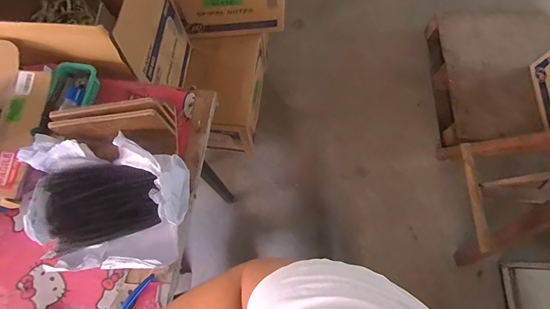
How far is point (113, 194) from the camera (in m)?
0.484
